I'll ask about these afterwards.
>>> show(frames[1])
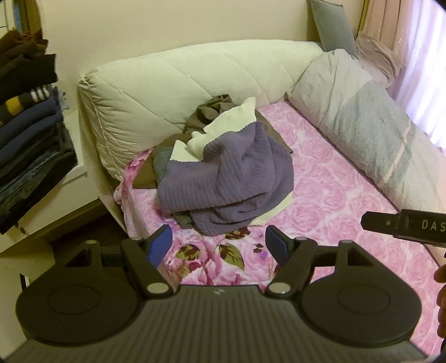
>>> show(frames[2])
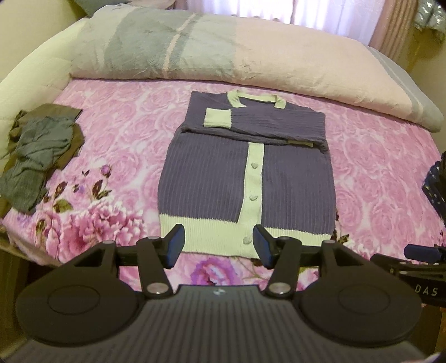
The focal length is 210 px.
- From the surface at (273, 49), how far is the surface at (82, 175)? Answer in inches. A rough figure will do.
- 34 in
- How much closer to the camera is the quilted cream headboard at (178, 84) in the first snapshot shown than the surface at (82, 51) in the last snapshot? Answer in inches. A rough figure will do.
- 4 in
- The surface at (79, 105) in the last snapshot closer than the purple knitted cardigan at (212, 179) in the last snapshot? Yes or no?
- no
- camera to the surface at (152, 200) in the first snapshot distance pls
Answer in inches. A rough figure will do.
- 22 in
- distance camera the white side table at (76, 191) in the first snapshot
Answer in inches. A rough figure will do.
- 19 in
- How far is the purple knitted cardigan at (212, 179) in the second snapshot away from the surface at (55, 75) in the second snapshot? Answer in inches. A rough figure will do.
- 38 in
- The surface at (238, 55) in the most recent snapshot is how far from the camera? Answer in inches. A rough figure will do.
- 28 in
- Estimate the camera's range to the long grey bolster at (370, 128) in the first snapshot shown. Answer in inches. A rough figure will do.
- 25 in
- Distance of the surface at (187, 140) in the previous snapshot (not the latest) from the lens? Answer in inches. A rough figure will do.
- 25 in
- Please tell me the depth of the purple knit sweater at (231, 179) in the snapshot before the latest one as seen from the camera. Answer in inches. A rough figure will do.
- 18 in
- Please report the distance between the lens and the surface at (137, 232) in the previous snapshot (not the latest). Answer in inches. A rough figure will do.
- 24 in
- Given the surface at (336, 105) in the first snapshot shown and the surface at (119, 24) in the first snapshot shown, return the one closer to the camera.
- the surface at (119, 24) in the first snapshot shown
